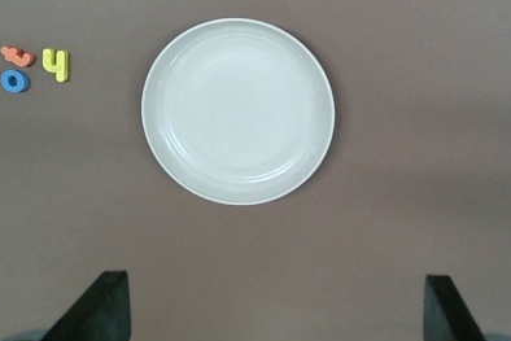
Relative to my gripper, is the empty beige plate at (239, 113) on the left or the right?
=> Left
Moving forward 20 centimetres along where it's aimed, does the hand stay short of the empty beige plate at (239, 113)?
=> Yes
